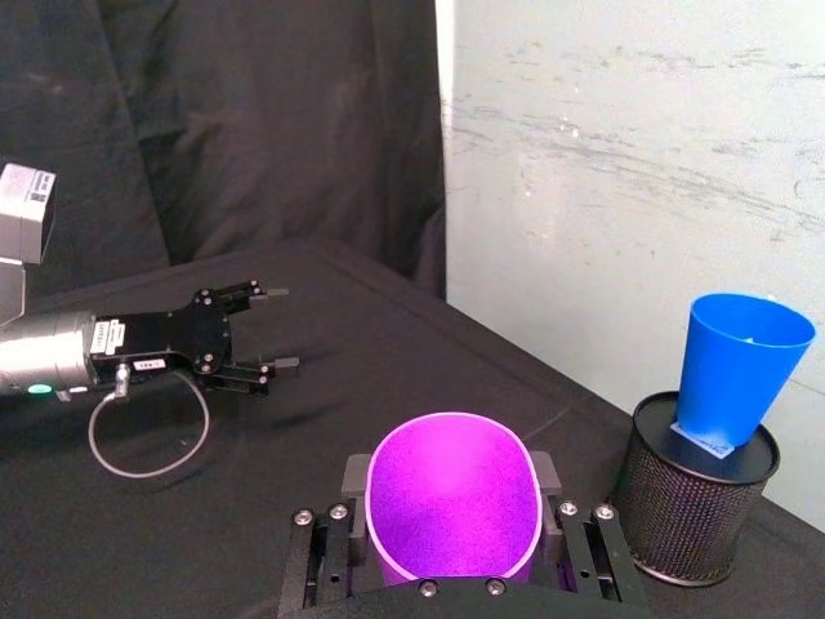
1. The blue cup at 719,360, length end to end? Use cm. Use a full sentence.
Lengthwise, the blue cup at 719,360 comes in at around 9.2 centimeters.
